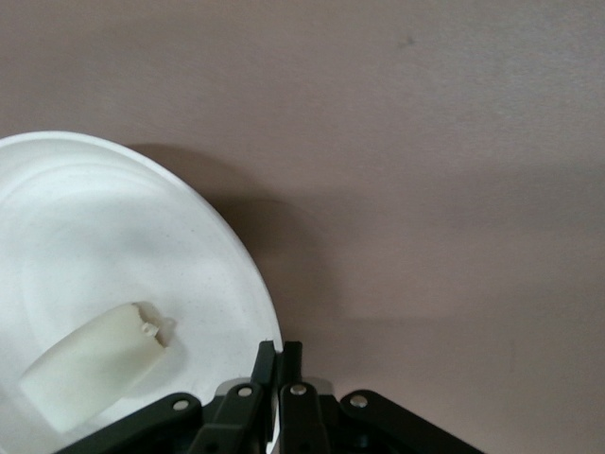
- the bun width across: 3.8cm
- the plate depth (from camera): 16.9cm
